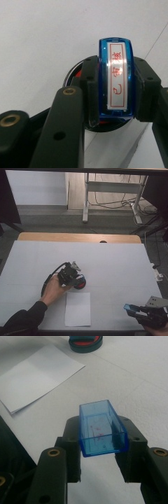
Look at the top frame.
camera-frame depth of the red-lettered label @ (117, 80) 9.5 cm.
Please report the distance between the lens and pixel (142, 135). 12.7 cm.
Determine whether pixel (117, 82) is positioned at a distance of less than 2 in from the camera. No.
